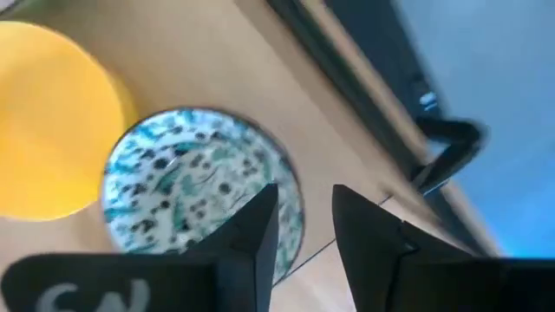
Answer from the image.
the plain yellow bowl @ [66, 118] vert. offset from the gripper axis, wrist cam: Up by 0.7 cm
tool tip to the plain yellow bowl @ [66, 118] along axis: 11.3 cm
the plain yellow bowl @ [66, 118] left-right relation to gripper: Left
